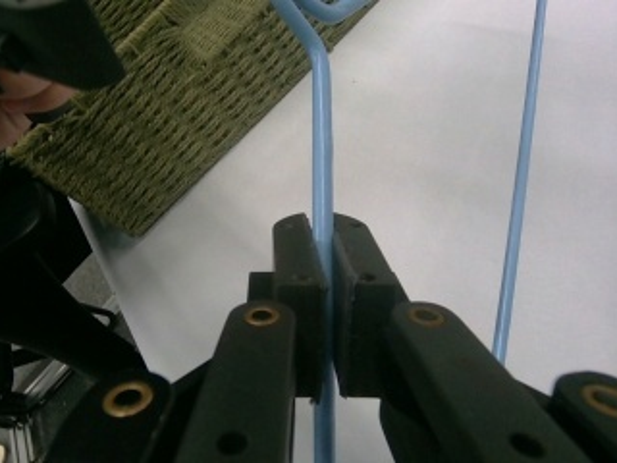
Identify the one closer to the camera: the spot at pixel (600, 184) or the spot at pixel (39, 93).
The spot at pixel (39, 93)
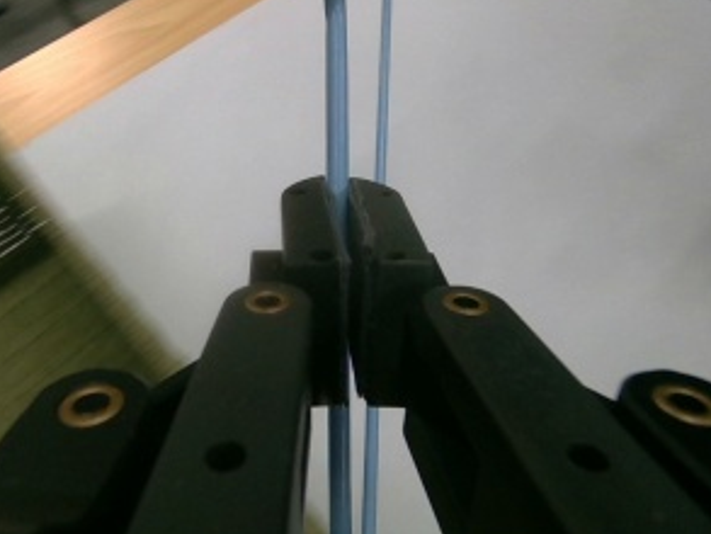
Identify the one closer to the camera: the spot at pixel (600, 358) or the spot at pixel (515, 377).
The spot at pixel (515, 377)
